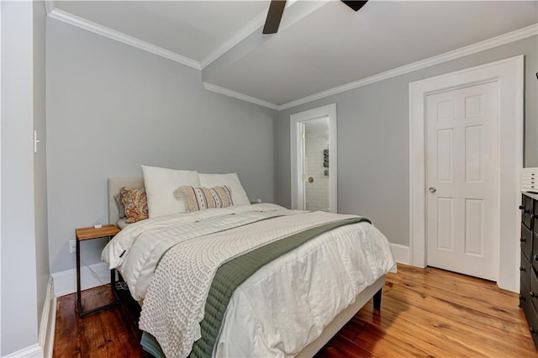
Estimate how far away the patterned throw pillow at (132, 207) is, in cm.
218.7
